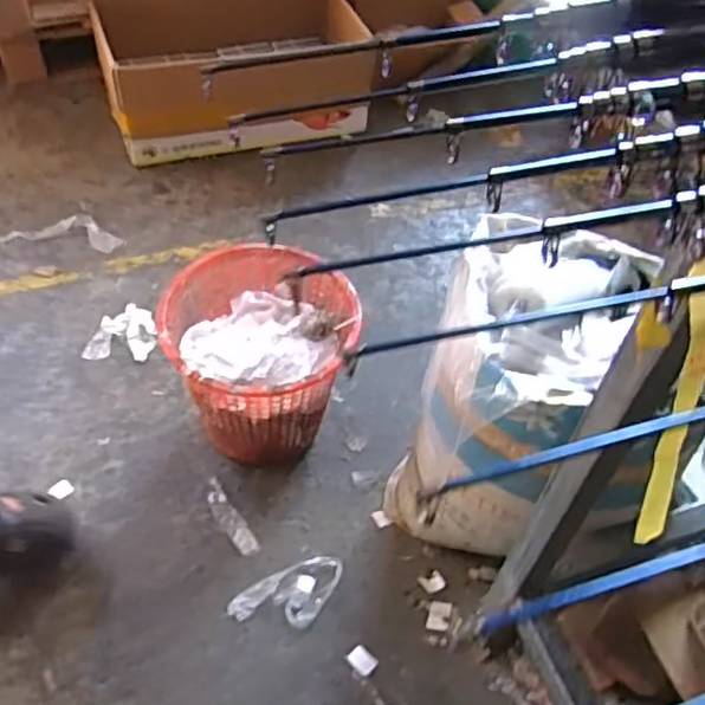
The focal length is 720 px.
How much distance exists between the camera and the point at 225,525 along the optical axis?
109.7cm

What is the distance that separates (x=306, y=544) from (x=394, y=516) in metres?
0.143

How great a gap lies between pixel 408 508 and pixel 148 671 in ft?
1.430

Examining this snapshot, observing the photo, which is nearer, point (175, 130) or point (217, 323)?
point (217, 323)

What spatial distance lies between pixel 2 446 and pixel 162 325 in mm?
380

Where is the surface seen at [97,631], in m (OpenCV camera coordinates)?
(-0.347, 0.379, 0.986)

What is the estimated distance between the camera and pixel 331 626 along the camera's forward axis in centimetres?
100.6

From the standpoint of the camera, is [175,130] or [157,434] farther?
[175,130]

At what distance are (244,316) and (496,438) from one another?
18.40 inches

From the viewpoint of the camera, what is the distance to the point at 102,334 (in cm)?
131.0

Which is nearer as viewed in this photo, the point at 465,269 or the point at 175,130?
the point at 465,269

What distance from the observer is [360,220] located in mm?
1544

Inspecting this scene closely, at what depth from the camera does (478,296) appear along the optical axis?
85.7 centimetres

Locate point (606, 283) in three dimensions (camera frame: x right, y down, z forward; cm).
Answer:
(32.7, -8.9, 93.5)

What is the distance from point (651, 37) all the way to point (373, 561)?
82.3 centimetres

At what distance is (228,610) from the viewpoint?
100.9 centimetres

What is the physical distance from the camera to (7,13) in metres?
1.653

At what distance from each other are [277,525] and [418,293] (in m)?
0.561

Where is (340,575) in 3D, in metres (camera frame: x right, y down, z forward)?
(-0.018, 0.324, 1.054)

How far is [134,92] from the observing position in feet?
4.908

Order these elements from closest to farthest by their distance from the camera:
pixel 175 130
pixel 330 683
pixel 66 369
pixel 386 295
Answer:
pixel 330 683 → pixel 66 369 → pixel 386 295 → pixel 175 130

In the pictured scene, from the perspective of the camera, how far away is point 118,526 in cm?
108.5

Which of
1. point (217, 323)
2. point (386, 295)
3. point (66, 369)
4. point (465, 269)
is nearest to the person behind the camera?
point (465, 269)
